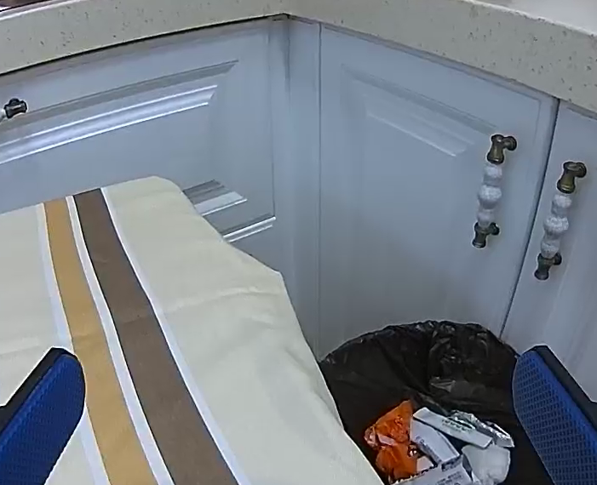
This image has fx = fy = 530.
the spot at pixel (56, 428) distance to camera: 9.8 centimetres
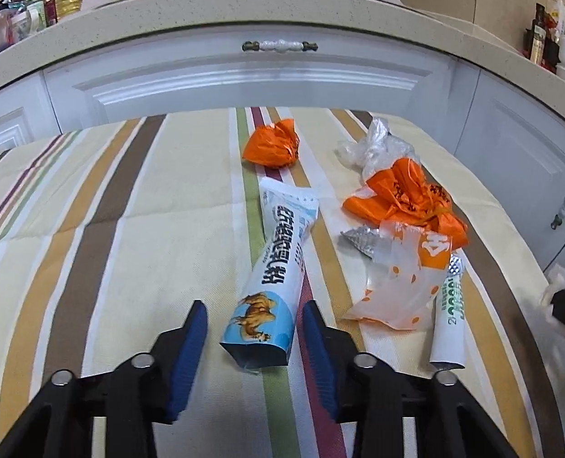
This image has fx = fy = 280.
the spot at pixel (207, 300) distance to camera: 14.5 centimetres
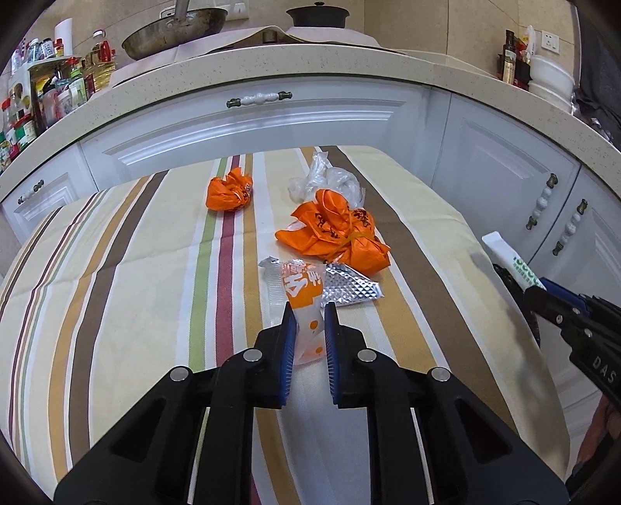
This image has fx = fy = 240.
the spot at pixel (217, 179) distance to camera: 21.0 centimetres
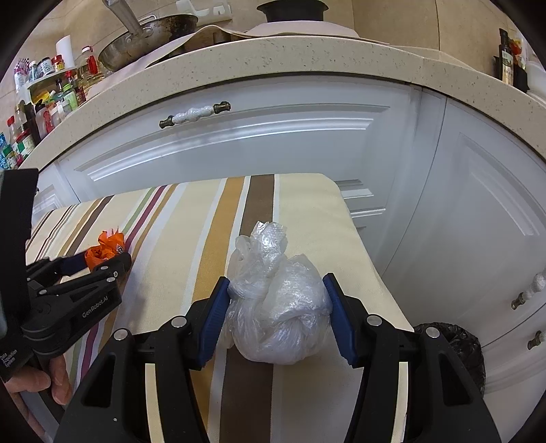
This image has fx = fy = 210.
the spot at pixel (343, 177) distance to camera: 40.7 centimetres
